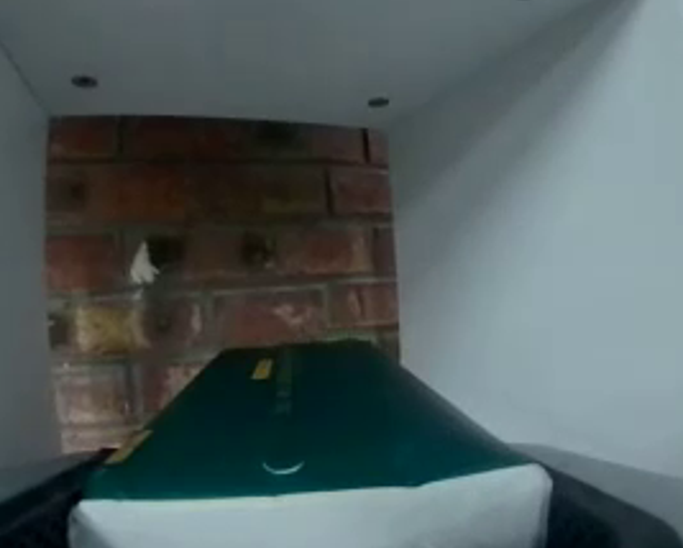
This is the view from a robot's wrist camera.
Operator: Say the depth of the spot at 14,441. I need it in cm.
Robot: 14.0 cm.
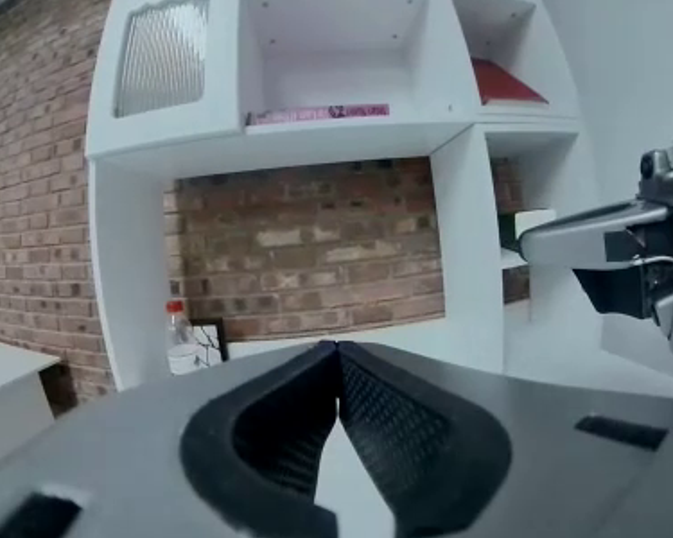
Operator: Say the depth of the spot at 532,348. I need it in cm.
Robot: 71.3 cm.
